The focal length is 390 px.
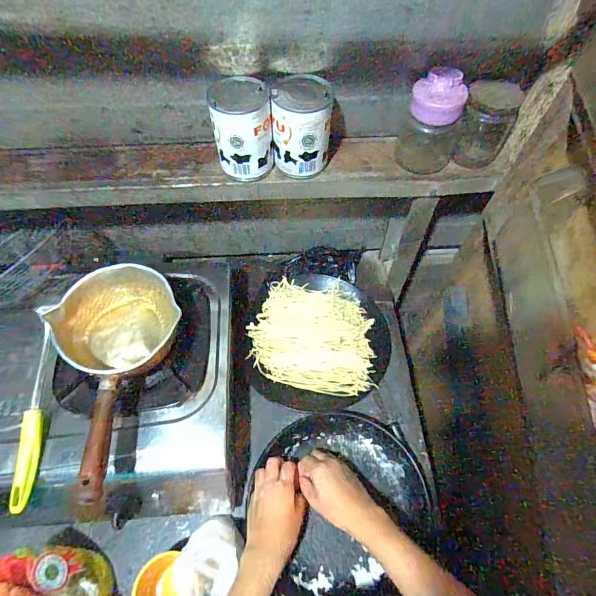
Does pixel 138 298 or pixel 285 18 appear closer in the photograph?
pixel 285 18

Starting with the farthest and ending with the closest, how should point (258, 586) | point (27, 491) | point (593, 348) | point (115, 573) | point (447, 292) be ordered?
point (447, 292)
point (115, 573)
point (27, 491)
point (258, 586)
point (593, 348)

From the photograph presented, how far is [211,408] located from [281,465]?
12.6 centimetres

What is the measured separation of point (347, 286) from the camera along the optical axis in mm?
753

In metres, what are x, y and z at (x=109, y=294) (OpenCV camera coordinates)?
(-0.282, -0.005, 0.589)

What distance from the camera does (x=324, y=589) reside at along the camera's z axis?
0.523 m

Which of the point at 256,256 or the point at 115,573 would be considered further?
the point at 256,256

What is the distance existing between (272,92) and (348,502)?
1.689 feet

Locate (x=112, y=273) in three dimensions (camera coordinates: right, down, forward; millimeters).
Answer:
(-275, -36, 582)

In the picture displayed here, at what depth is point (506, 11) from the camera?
0.438 meters

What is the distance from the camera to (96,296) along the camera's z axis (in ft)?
1.892

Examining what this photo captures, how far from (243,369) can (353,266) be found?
0.287 m

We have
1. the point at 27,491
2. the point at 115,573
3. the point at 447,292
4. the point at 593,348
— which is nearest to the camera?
the point at 593,348

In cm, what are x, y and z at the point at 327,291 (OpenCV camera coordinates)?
(5.7, -1.2, 74.9)

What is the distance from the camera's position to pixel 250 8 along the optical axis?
16.71 inches

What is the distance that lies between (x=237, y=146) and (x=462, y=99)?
0.915 feet

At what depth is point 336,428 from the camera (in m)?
0.627

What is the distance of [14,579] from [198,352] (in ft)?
1.070

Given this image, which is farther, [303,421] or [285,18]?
[303,421]

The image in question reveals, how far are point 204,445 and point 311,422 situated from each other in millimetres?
173

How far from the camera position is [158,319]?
0.579 metres

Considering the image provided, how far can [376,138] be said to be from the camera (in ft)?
1.827

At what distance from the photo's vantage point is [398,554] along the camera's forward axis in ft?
1.451
